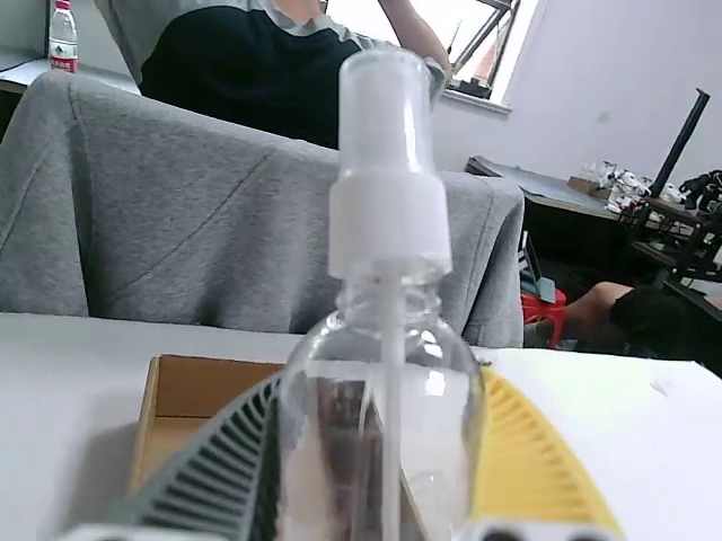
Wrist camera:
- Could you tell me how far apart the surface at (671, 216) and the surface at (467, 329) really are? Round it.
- Around 1.70 metres, point to point.
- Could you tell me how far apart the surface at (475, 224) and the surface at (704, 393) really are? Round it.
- Around 0.38 metres, point to point.
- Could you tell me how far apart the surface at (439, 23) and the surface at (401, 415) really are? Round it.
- Around 2.69 metres, point to point.
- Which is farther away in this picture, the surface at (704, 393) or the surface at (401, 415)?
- The surface at (704, 393) lies farther out.
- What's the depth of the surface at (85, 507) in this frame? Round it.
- 0.29 metres or so.
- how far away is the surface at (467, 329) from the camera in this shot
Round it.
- 0.62 metres or so.
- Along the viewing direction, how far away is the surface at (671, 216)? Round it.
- That's 1.93 metres.
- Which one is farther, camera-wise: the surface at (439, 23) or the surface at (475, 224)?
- That's the surface at (439, 23).
